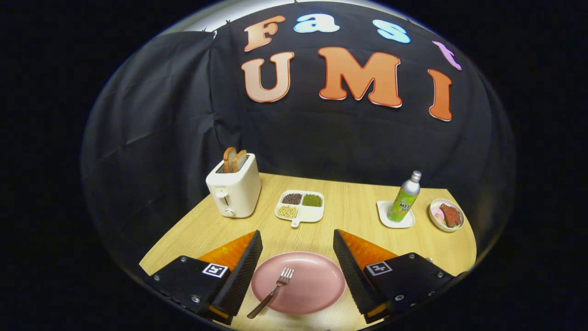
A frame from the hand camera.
The spot at pixel 356,89 is how far from the camera (inches)?
=> ~19.4in.
What is the depth value of the spot at pixel 394,219 (inches)?
=> ~15.3in.
Does the spot at pixel 215,242 fall at a range of less than 30in from the camera? (Y/N)
=> Y.
Could you work out the distance between the spot at pixel 394,219 and the spot at pixel 356,89 (inches)?
=> ~22.7in.
Which object, the spot at pixel 251,97 or the spot at pixel 406,193, has more distance to the camera?
=> The spot at pixel 251,97.
